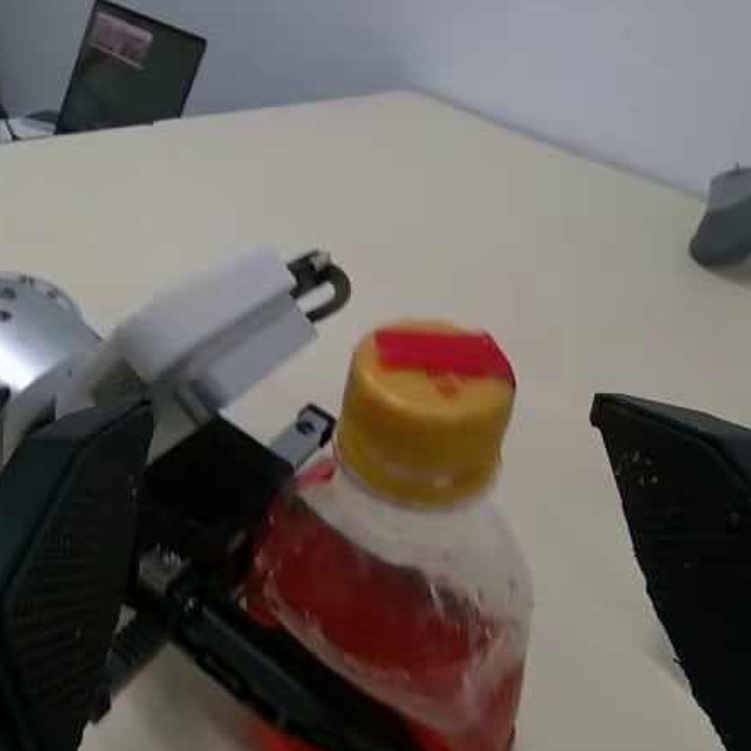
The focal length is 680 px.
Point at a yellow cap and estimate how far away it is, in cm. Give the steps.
Pixel: (421, 433)
Edge pixels: (346, 393), (505, 431)
Size in pixels = sqrt((505 - 346)**2 + (431 - 393)**2) = 163 px
Real size ~ 2.8 cm
Depth = focal length * real size / size in pixels = 680 * 2.8 / 163 = 11.7 cm
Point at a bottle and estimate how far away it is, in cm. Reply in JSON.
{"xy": [390, 566], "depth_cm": 13.1}
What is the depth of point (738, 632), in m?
0.070
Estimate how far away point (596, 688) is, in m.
0.239
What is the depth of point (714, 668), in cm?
7.4
